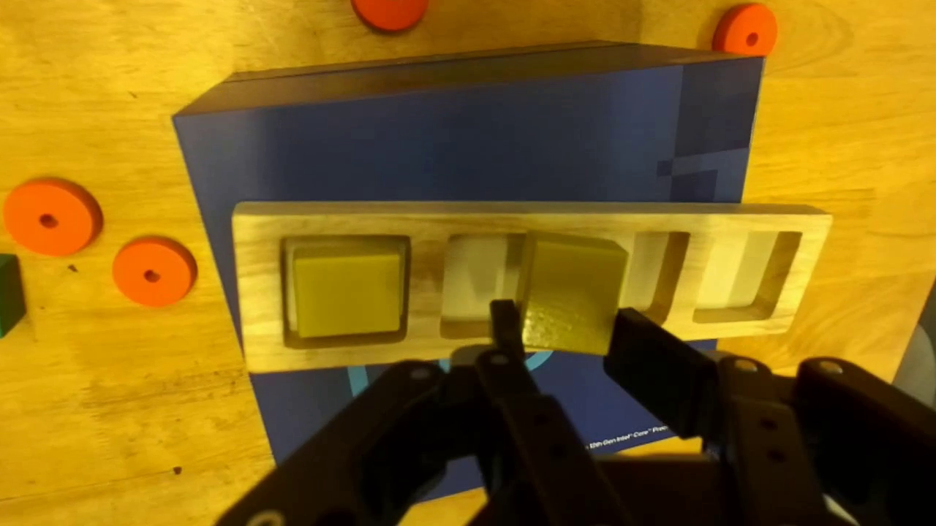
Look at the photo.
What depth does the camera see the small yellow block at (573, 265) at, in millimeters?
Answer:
156 millimeters.
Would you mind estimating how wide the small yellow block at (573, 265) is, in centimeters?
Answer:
3.0 centimeters.
